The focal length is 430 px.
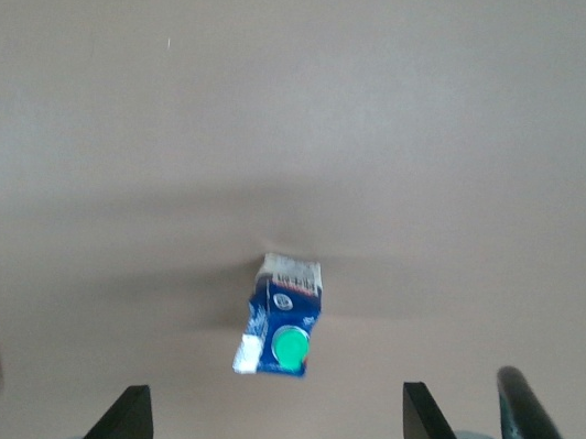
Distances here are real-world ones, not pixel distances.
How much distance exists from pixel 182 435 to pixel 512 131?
0.63m

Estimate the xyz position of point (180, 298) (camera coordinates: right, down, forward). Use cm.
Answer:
(-15.5, 10.9, 58.6)

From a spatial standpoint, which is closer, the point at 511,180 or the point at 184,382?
the point at 511,180

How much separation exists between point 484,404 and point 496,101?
1.419 ft

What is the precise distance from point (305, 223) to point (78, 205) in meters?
0.30

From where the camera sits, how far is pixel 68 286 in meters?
0.58

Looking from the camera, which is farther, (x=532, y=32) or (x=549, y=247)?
(x=549, y=247)

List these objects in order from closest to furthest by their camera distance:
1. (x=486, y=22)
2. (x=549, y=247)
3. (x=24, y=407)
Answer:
(x=486, y=22), (x=549, y=247), (x=24, y=407)

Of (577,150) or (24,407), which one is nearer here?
(577,150)

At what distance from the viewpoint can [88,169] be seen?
557 mm

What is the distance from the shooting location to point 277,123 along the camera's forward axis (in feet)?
1.79

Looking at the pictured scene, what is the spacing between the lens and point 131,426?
5.13 inches

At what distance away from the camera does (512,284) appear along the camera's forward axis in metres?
0.58

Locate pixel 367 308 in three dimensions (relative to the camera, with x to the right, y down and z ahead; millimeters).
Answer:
(104, 124, 587)

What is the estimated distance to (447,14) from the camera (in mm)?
522

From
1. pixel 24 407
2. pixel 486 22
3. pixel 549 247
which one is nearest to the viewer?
pixel 486 22

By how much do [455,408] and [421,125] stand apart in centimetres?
41.4

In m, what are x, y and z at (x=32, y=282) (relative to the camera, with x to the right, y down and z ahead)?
(-0.354, 0.086, 0.583)

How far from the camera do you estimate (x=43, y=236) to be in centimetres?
57.2

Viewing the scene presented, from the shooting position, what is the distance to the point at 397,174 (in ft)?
1.82

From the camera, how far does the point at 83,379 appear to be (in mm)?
606

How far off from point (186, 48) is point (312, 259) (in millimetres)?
309

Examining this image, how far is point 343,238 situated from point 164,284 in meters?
0.25
